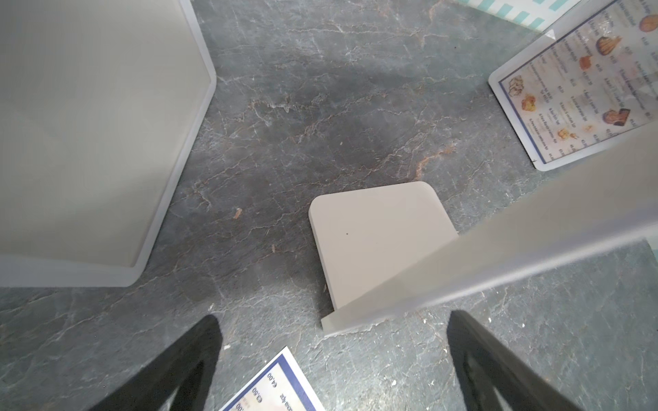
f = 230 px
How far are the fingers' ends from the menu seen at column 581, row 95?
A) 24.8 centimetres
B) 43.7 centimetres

B)

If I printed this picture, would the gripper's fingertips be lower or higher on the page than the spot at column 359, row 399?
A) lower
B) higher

B)

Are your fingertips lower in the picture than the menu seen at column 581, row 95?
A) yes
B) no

A)

